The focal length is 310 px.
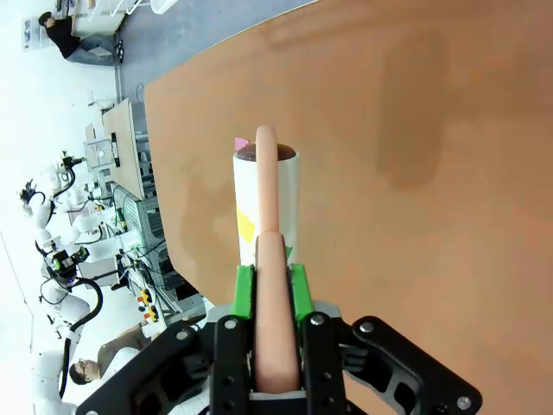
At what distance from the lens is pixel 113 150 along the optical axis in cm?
203.2

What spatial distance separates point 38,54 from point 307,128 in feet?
18.094

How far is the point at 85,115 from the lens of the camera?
4252mm

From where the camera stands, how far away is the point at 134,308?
4367mm

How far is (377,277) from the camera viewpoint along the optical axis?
0.351 m

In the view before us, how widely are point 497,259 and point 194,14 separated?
2816mm

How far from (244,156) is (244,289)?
0.091m

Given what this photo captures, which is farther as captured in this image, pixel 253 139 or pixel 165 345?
pixel 253 139

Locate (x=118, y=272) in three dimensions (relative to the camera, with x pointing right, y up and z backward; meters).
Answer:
(-1.292, -0.486, -2.312)

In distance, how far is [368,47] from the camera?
0.933ft

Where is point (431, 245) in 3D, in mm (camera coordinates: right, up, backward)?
(153, -32, -285)

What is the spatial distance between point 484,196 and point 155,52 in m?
3.742

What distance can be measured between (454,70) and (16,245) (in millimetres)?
5502

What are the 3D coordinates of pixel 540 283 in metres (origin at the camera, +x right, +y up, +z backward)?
(0.227, -0.060, -0.197)

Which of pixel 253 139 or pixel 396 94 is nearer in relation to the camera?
pixel 396 94

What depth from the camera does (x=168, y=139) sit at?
0.799 metres

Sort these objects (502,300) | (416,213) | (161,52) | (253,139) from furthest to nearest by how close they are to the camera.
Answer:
1. (161,52)
2. (253,139)
3. (416,213)
4. (502,300)

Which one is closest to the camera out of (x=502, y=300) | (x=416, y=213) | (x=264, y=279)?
(x=264, y=279)

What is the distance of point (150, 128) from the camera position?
0.913 m

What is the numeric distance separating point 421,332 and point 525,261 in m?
0.149

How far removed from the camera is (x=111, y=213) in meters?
2.433

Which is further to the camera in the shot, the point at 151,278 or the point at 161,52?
the point at 161,52

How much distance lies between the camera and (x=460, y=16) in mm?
196
